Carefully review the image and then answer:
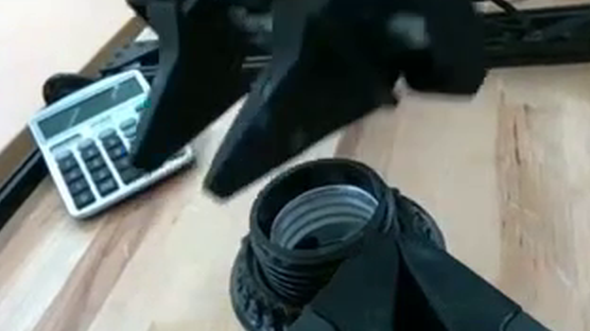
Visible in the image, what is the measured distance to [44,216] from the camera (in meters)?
0.564

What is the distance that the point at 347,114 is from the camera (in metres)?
0.241

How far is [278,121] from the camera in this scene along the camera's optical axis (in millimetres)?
227

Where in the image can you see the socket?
(318, 231)

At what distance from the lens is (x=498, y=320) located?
69mm

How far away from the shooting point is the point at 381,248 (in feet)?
0.315

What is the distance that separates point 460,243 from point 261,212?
29.7cm

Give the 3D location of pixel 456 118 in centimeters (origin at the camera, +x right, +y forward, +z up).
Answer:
(14.1, 52.2, 4.1)

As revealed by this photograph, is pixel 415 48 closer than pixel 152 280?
Yes

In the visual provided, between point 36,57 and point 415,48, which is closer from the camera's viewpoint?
point 415,48

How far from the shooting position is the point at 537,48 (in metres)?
0.545

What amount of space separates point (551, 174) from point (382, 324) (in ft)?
1.355

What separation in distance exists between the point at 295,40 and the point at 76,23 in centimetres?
78.2

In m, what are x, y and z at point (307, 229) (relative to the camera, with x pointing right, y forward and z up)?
(0.003, 0.152, -0.016)

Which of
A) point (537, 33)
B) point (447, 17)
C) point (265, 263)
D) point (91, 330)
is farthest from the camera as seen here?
point (537, 33)

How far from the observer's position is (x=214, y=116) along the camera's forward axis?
29.5 cm

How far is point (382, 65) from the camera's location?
9.03 inches

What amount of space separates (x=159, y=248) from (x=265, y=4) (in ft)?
0.908
